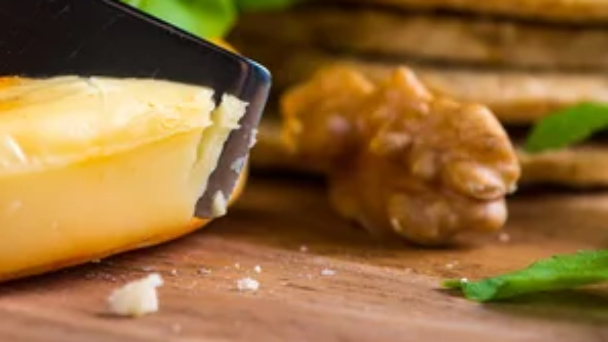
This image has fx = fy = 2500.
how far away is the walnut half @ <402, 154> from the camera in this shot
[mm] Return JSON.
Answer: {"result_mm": 237}
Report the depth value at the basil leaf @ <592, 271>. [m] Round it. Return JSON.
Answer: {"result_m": 0.21}
